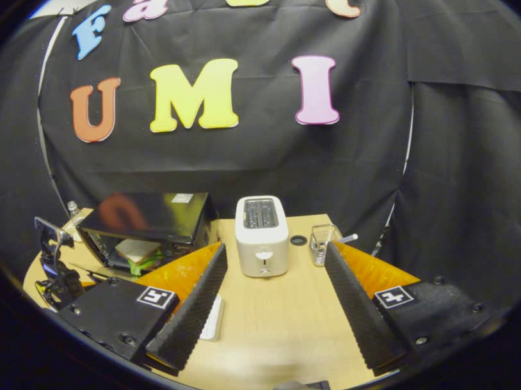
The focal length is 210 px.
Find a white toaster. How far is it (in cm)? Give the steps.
Pixel: (262, 233)
Endpoints: (235, 236), (288, 236)
Apparent size = 288 − 235 = 53 px
Actual size ≈ 11.2 cm
Distance from the camera = focal length × actual size / apparent size = 210 × 11.2 / 53 = 44.4 cm
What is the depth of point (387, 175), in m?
0.824
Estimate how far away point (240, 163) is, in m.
0.777
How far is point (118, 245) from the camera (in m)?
0.441
